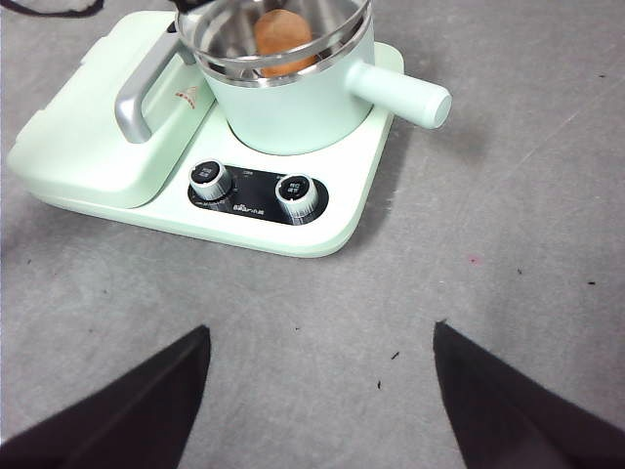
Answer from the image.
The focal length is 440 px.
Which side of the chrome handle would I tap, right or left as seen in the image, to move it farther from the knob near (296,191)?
Right.
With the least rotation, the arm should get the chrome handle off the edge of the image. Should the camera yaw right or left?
Right.
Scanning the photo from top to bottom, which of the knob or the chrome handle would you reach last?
The knob.
